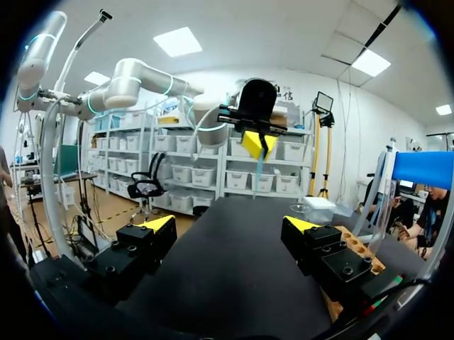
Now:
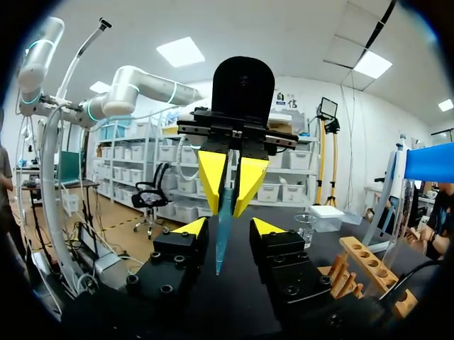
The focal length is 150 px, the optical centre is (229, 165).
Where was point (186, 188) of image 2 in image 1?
[181, 178]
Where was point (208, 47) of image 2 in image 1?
[207, 38]
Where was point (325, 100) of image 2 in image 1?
[321, 94]
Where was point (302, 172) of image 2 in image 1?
[296, 164]
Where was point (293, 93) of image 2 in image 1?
[289, 86]
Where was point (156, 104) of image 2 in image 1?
[151, 95]
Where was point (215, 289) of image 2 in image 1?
[222, 272]
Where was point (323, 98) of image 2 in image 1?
[319, 93]
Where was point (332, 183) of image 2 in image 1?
[325, 175]
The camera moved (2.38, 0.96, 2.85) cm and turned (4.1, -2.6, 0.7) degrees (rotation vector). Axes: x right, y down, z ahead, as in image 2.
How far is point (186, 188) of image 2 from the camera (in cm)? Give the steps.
In image 1: (181, 178)
Lens distortion: small
With the camera's turn undone = (181, 178) rotated by (-4.1, 2.6, -0.7) degrees = (188, 189)
Parallax in x = 188 − 186 = 2 px, too small to triangulate
Depth by eye ≈ 199.9 cm
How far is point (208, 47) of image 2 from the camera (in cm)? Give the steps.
In image 1: (207, 38)
Lens distortion: too large to triangulate
Depth by eye ≈ 168.7 cm
